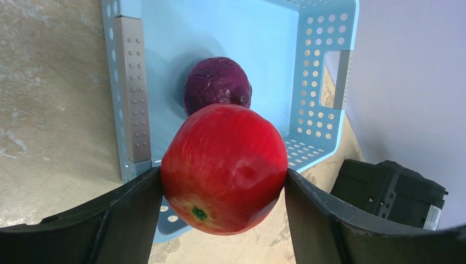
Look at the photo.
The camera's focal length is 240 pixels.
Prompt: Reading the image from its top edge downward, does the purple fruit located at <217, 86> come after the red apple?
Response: no

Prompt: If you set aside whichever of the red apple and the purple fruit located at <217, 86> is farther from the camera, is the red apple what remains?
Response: yes

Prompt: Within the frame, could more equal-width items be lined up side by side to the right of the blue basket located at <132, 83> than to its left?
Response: yes

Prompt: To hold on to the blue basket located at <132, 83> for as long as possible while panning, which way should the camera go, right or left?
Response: left

